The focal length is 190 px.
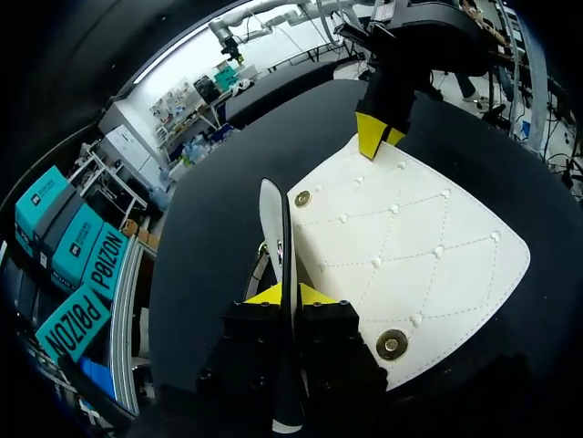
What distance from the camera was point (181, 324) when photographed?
214mm

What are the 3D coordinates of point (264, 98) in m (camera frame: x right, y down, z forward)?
(-0.137, -0.612, 0.853)

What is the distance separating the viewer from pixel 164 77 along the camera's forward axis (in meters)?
3.004

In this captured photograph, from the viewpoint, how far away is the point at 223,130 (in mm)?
3551

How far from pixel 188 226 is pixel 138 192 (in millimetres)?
3757

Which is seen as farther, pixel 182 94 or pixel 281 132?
pixel 182 94

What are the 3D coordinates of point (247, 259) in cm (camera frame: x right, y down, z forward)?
(-5.4, 5.3, 23.1)

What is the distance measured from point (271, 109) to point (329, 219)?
3.061ft

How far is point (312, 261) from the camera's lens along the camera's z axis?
150 millimetres

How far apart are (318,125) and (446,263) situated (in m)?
0.347

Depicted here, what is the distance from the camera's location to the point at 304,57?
135.92 inches

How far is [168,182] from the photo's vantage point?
3561mm

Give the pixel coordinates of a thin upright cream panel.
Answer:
(271, 220)

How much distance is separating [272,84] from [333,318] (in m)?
1.299

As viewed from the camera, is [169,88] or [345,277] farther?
[169,88]

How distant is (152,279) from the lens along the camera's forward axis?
32.2 cm

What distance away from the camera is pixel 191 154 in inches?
127.58

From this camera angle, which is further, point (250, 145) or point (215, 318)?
point (250, 145)
